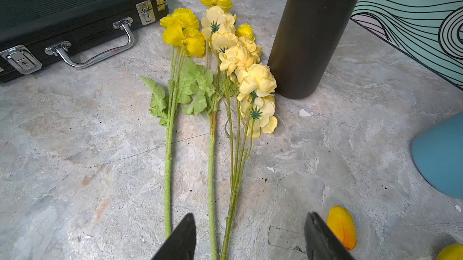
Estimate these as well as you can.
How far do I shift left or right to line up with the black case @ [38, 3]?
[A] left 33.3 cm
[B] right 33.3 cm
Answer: A
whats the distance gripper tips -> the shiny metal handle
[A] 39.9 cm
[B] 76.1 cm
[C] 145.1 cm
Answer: A
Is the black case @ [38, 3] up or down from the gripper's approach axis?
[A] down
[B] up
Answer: B
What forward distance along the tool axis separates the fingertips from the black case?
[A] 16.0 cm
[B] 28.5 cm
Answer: B
